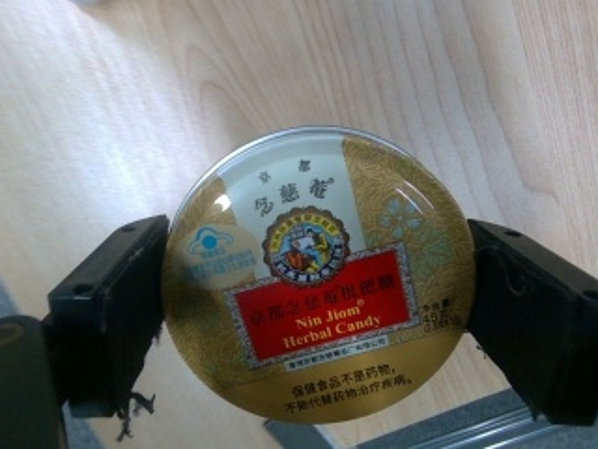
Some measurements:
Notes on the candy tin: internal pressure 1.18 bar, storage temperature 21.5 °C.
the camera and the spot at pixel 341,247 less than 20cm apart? Yes.
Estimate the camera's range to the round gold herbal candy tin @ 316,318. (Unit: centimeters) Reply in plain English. That's 8.7cm.
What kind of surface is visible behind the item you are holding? A light wood-grain surface.
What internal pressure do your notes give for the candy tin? The notes give an internal pressure of 1.18 bar for the candy tin.
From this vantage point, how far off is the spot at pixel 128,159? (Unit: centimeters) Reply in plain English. Roughly 17.3cm.
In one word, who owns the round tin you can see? I can't tell who owns it from the photo.
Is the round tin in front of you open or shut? The round tin is shut.
